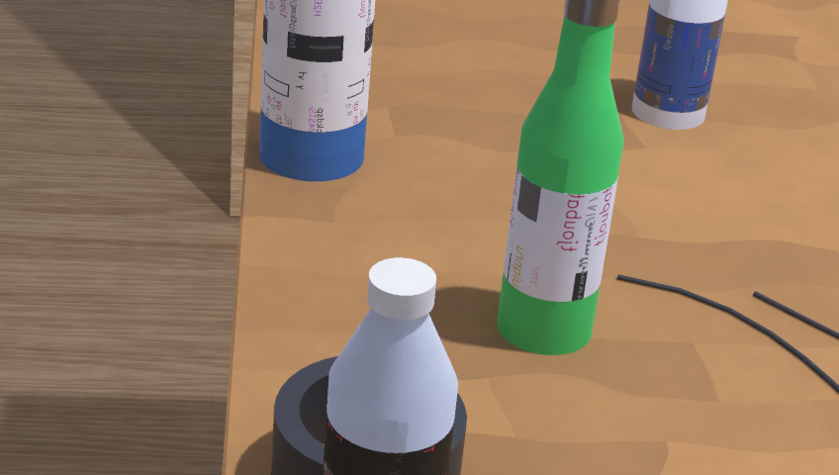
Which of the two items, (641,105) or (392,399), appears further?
(641,105)

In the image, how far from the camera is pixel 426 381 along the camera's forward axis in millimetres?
736

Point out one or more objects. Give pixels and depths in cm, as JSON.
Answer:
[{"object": "bottle", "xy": [392, 382], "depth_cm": 73.1}]

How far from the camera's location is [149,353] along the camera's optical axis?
7.206 feet

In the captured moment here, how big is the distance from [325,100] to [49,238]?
1372 millimetres

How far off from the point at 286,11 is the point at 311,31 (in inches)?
0.83

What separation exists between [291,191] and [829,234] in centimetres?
38.0

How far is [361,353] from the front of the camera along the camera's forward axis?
736 mm

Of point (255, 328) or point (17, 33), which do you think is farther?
point (17, 33)

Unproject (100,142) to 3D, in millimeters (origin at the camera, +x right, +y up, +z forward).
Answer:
(-517, 155, 2665)

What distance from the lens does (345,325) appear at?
1.02 m

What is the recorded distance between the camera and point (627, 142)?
125.1cm

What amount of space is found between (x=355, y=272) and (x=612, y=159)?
0.679 ft

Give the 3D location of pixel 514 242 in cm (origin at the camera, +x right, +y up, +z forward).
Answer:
(5.7, -0.3, 98.5)

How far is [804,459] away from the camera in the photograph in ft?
3.09

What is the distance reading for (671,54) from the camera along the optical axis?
4.075 ft

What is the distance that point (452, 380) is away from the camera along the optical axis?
0.75 m

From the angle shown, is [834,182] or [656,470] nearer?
[656,470]
